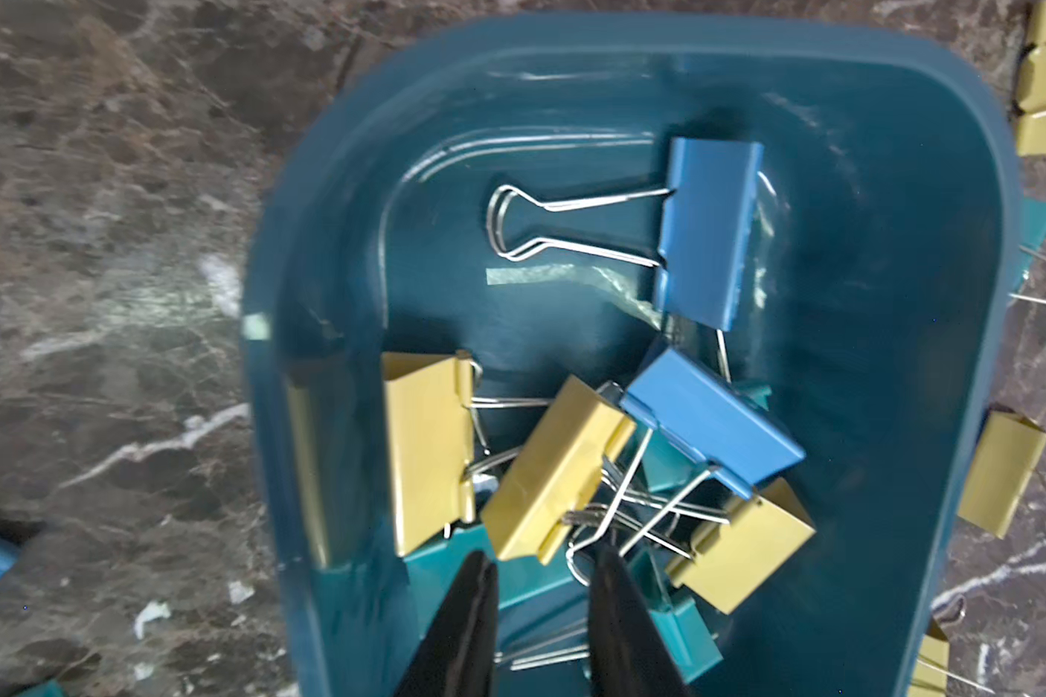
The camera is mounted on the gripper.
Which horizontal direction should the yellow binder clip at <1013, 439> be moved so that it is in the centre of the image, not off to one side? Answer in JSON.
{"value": "left"}
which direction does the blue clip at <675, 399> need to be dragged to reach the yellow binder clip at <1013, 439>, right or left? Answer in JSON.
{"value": "right"}
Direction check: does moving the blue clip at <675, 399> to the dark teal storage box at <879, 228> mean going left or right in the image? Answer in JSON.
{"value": "right"}
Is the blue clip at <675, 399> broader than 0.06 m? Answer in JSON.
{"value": false}
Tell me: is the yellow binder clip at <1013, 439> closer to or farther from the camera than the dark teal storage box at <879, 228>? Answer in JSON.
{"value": "farther"}
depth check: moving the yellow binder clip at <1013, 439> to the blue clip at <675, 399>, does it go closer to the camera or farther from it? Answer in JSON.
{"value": "closer"}
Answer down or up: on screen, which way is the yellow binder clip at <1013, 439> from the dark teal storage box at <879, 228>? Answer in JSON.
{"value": "down"}
